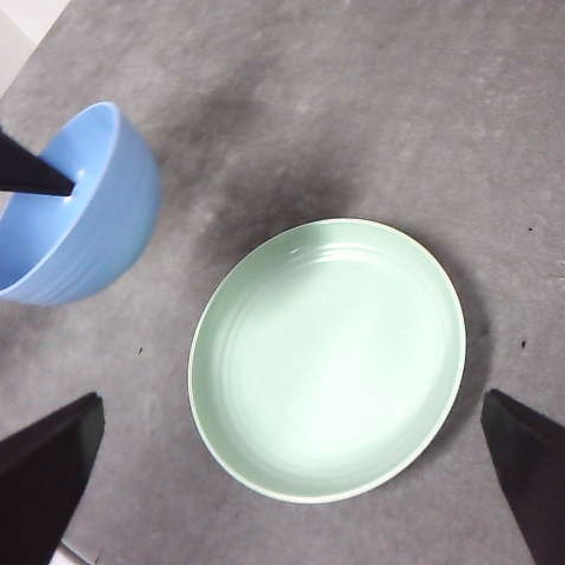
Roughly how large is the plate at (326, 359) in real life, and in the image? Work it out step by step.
True span ≈ 19.4 cm
Opposite edges: (221, 466), (432, 256)
Span in pixels = √((432 − 221)² + (466 − 256)²) = 298 px
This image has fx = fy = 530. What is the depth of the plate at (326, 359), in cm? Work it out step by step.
Distance from the camera = focal length × true span ÷ span in pixels = 530 × 19.4 ÷ 298 = 34.5 cm
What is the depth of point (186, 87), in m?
0.596
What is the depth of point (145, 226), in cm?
31.5
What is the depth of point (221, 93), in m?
0.565
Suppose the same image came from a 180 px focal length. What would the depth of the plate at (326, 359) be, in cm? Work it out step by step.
Distance from the camera = focal length × true span ÷ span in pixels = 180 × 19.4 ÷ 298 = 11.7 cm
